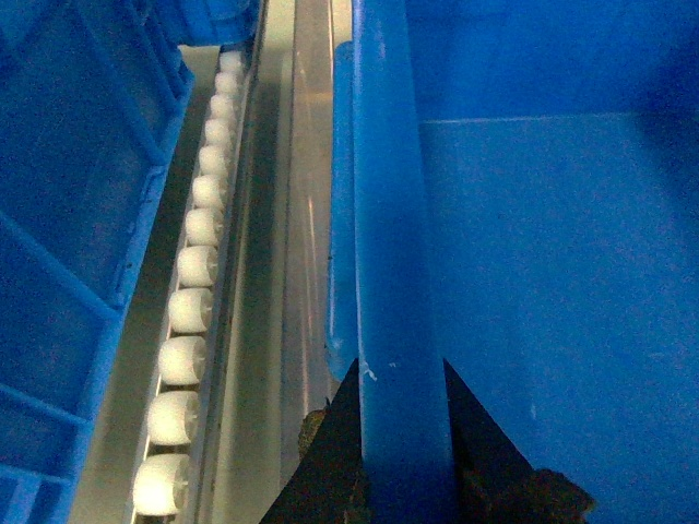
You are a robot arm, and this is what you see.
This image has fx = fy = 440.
camera depth of the surface at 635,108:
30 cm
the surface at 378,263 observed depth:
9 cm
depth reading for the surface at 151,362:
29 cm
direct distance the surface at 378,263–the surface at 151,362:
26 cm
